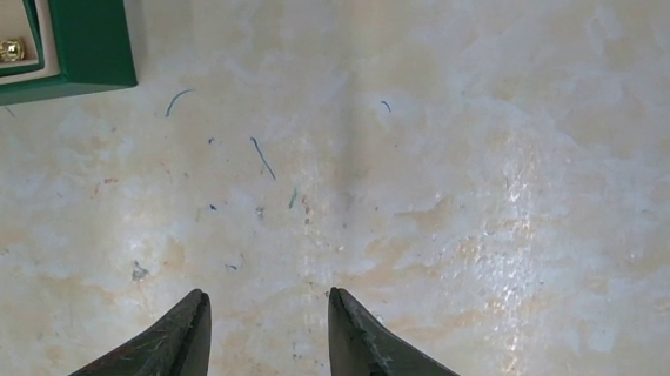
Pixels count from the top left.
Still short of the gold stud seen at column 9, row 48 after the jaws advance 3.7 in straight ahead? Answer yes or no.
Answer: yes
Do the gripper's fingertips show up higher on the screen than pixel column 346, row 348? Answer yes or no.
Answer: yes
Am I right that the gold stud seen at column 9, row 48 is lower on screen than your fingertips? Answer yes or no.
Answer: no
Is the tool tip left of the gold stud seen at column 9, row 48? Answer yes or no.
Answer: no
